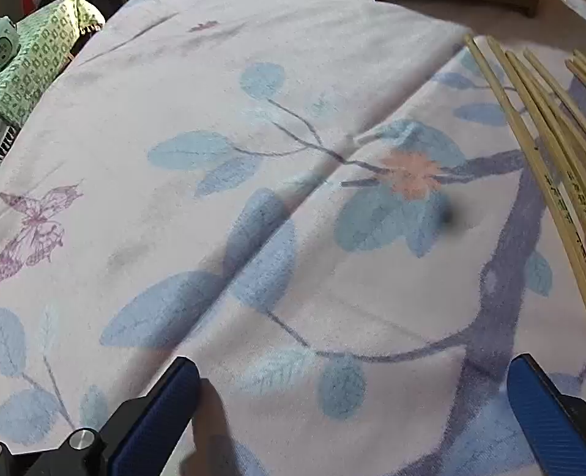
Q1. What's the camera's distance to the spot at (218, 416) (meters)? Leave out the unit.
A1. 0.110

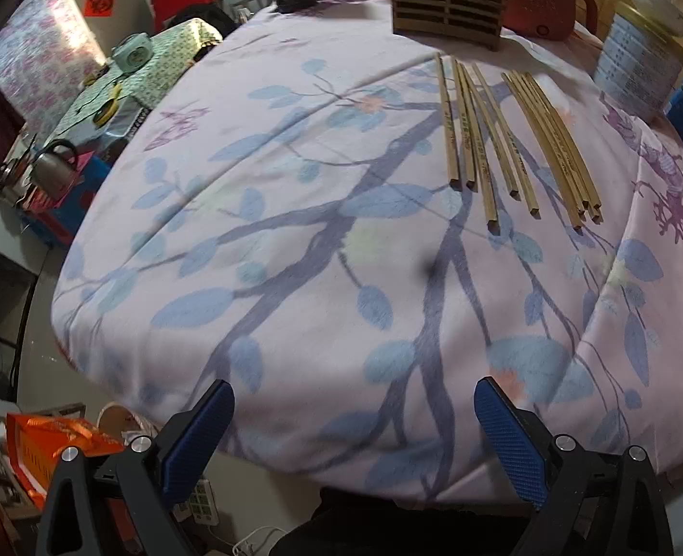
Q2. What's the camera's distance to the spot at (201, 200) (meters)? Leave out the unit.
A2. 0.197

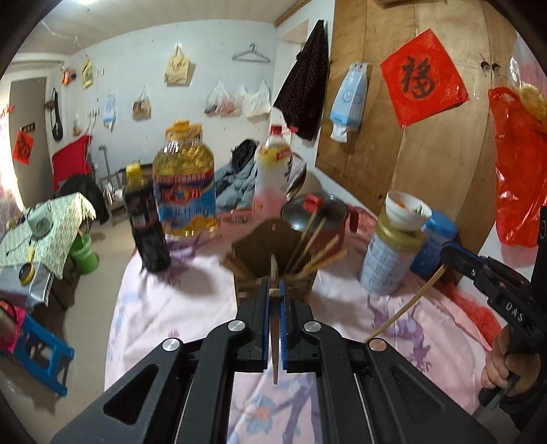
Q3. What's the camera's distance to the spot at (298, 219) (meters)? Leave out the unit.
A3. 0.497

